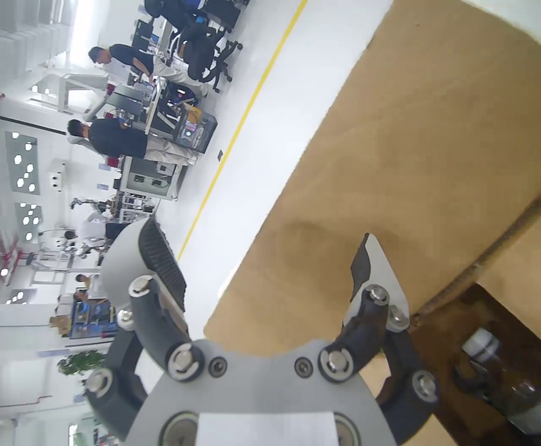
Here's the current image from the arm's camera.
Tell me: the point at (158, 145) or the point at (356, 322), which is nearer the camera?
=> the point at (356, 322)
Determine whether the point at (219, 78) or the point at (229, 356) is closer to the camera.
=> the point at (229, 356)
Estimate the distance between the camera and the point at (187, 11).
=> 2.11 metres
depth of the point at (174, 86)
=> 2.89 metres
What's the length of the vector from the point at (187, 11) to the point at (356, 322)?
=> 3.33 metres
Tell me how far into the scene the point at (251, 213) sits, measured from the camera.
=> 1.73 metres
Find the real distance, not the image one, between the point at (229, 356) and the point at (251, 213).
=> 1.68 metres
